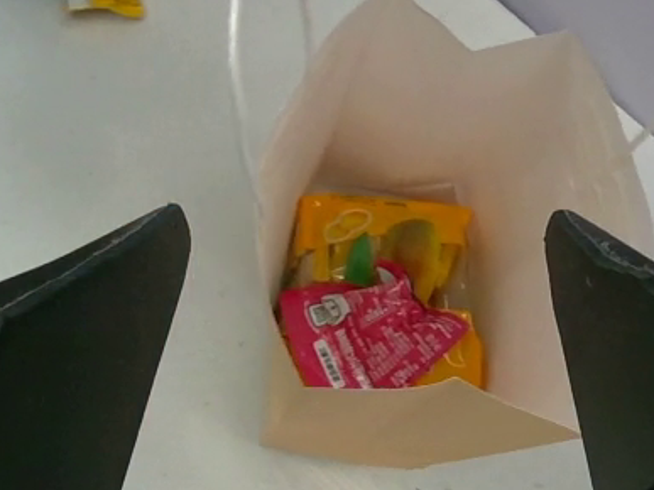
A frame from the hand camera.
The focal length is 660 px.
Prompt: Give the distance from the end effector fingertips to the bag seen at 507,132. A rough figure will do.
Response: 27 cm.

